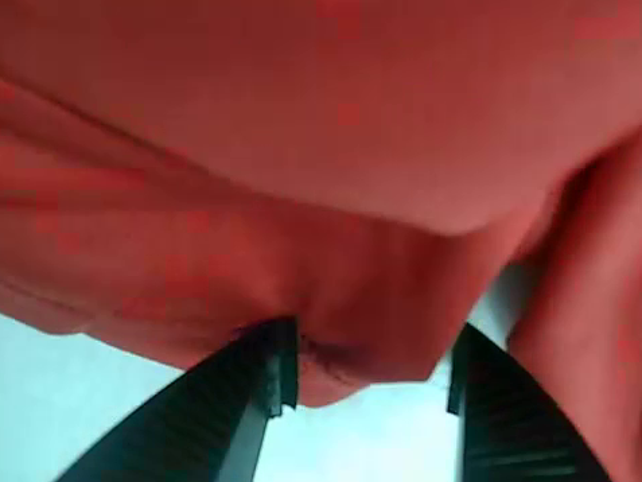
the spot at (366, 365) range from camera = 125 mm
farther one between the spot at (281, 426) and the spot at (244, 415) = the spot at (281, 426)
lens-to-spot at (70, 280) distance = 118 mm
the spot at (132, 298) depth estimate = 120 mm
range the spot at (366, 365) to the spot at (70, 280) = 61 mm
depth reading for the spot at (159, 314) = 121 mm
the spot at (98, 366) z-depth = 125 mm
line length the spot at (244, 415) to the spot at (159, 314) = 33 mm
